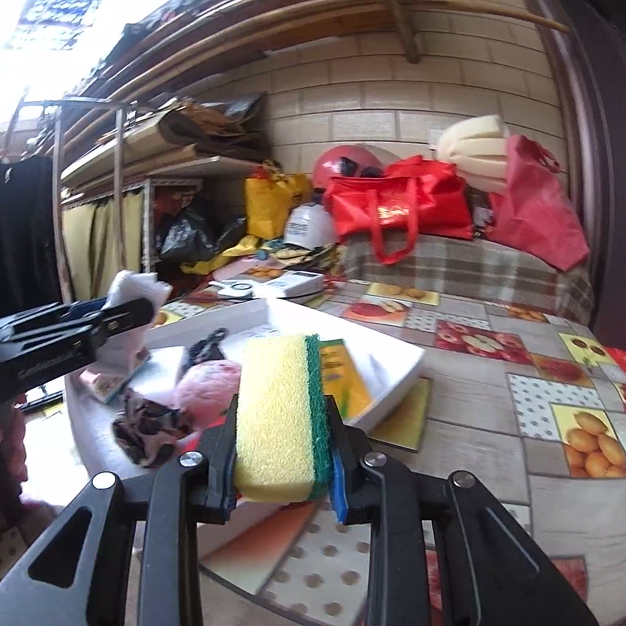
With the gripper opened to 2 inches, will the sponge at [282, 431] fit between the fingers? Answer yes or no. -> Yes
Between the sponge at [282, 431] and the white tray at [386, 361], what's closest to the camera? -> The sponge
